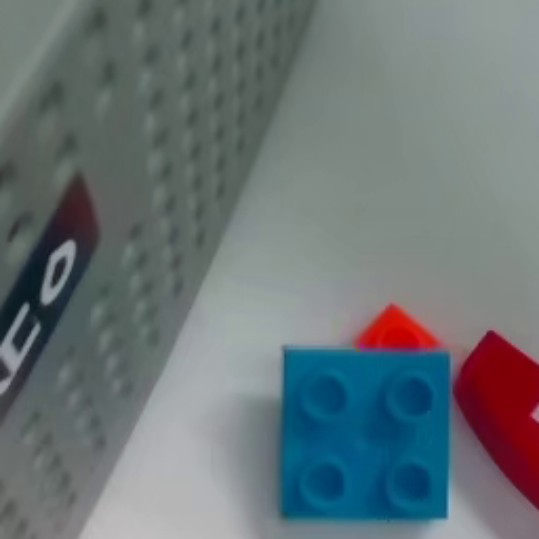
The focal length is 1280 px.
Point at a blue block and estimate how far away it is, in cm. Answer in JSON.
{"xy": [365, 411], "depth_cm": 23.3}
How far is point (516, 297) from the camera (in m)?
0.262
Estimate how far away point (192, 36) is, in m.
0.172
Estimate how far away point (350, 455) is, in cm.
23.3
